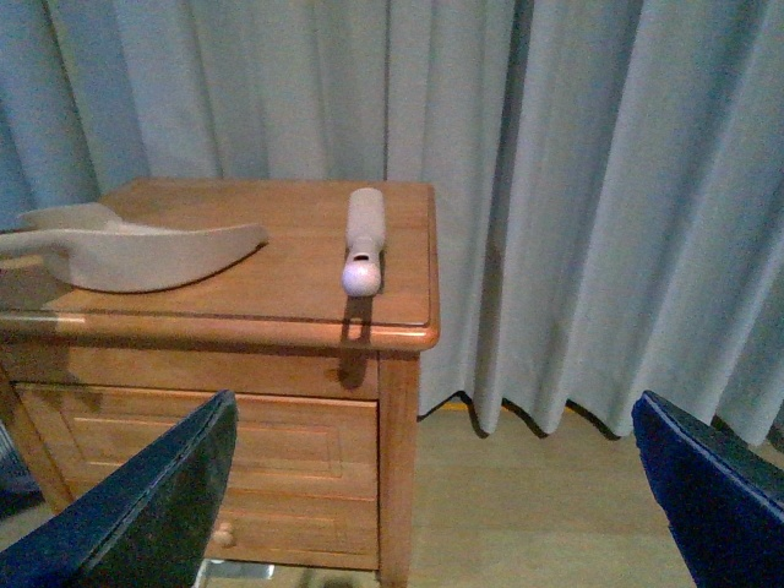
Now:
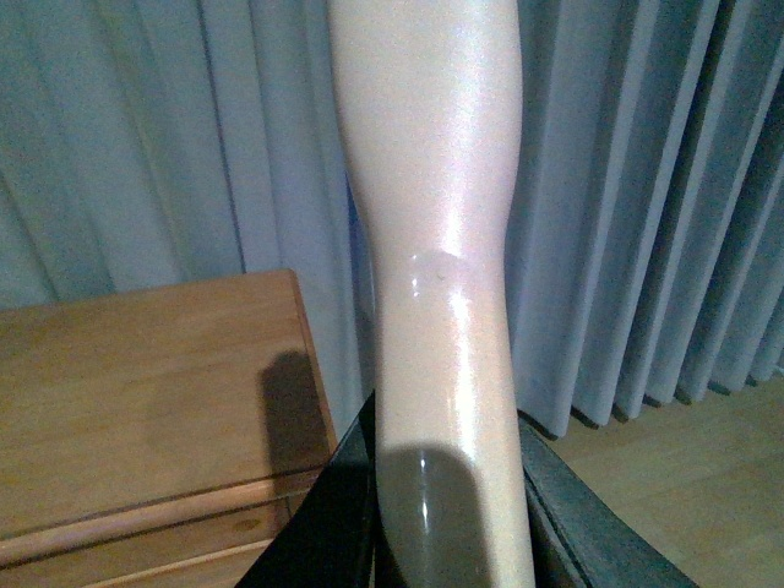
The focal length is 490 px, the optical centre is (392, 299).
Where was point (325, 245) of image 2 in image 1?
[469, 165]
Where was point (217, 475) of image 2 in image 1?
[318, 313]
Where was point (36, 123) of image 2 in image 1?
[233, 4]
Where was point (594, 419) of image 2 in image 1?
[744, 437]
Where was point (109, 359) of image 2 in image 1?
[251, 222]
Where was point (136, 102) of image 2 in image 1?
out of view
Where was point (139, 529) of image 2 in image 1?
[241, 339]
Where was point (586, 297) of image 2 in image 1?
[763, 277]
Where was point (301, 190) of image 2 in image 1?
[456, 99]
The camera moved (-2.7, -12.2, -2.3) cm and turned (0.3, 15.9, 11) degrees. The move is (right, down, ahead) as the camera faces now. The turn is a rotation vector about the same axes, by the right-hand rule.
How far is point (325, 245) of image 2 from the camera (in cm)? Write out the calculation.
In image 1: (469, 165)
Lens distortion: small
Without the rotation = (469, 165) rotated by (-0.3, -15.9, -11) degrees = (306, 168)
Disparity in y = 168 - 245 = -77 px
Pixels from centre = 168 - 299 = -131 px
Depth = (focal length * move down - pixels from centre * move ahead) / disparity = (490 * (-12.2) - (-131) * (-2.3)) / (-77) = (-5978 - 301.3) / (-77) = -6279.3 / (-77) = 81.5 cm
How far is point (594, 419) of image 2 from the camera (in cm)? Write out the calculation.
In image 1: (744, 437)
Lens distortion: small
Without the rotation = (744, 437) rotated by (-0.3, -15.9, -11) degrees = (585, 372)
Disparity in y = 372 - 419 = -47 px
Pixels from centre = 372 - 299 = 73 px
Depth = (focal length * move down - pixels from centre * move ahead) / disparity = (490 * (-12.2) - 73 * (-2.3)) / (-47) = (-5978 - (-167.9)) / (-47) = -5810.1 / (-47) = 123.6 cm
